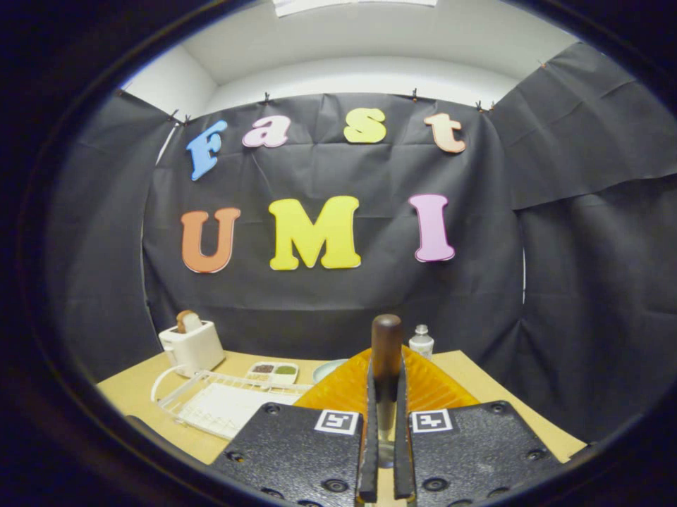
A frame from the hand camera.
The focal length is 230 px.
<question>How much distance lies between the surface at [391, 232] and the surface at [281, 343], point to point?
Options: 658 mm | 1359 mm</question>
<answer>658 mm</answer>
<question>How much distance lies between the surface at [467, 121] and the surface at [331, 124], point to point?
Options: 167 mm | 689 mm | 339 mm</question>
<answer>689 mm</answer>
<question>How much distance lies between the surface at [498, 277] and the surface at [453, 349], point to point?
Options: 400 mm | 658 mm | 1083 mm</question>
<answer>400 mm</answer>
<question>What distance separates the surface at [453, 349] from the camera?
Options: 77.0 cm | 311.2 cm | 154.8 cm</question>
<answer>77.0 cm</answer>
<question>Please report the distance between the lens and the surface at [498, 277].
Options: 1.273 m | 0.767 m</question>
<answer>0.767 m</answer>
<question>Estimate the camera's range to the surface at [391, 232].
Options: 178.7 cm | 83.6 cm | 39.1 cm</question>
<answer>83.6 cm</answer>
